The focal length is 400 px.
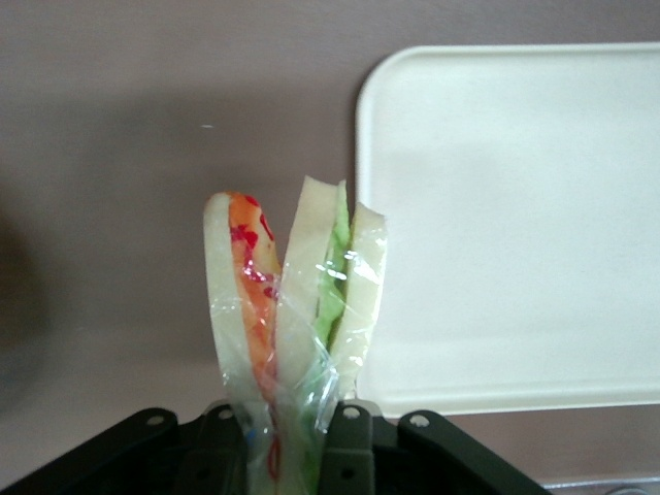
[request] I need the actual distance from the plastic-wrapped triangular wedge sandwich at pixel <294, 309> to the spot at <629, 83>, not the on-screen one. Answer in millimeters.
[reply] The distance is about 238 mm.
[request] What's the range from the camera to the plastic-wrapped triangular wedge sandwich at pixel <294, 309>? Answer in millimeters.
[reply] About 130 mm.
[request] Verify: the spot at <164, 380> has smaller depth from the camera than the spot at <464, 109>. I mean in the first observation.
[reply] No
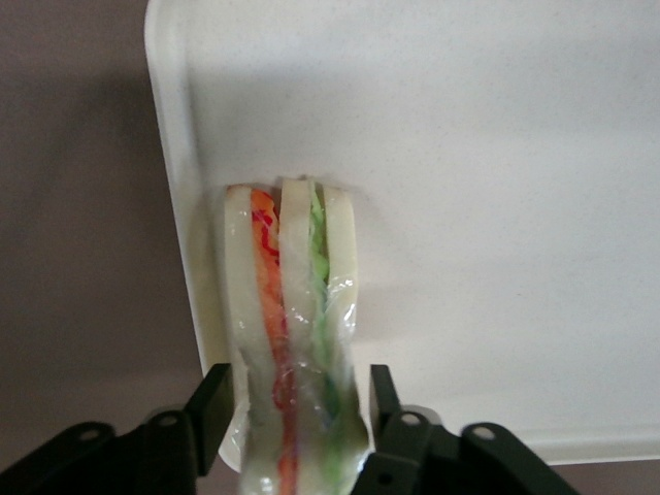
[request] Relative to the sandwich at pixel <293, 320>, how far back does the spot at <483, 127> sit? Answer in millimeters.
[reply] By about 27 mm.
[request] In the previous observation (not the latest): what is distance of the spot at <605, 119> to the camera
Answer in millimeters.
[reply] Approximately 237 mm.
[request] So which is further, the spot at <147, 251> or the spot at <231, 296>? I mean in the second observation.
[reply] Probably the spot at <147, 251>.
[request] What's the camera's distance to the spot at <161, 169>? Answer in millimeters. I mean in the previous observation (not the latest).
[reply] 239 mm.
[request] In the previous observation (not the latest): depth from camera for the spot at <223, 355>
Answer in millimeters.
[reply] It's roughly 128 mm from the lens.
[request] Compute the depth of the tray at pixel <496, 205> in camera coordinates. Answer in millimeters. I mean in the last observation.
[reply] Roughly 185 mm from the viewpoint.
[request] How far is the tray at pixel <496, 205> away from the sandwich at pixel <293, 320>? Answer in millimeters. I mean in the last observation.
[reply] Somewhere around 109 mm.
